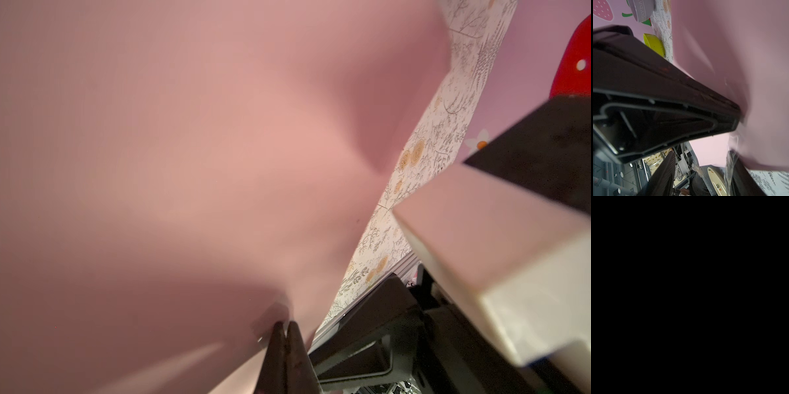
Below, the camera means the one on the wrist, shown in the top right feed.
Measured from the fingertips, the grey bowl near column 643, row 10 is 39.4 centimetres away.
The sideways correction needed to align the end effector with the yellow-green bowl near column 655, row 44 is 16.3 centimetres to the left.
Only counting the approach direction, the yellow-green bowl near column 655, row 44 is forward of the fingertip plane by 37.5 centimetres.
